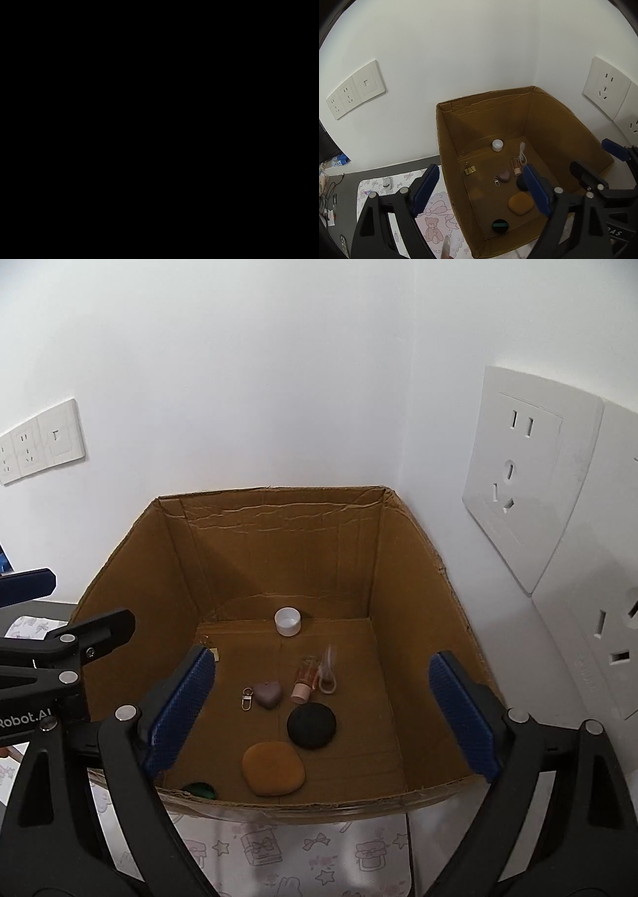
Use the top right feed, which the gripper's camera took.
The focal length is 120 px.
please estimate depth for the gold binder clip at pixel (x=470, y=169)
36.7 cm.
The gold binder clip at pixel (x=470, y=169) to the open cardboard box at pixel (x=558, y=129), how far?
28.2 cm.
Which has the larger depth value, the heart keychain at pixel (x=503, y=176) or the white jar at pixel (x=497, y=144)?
The white jar.
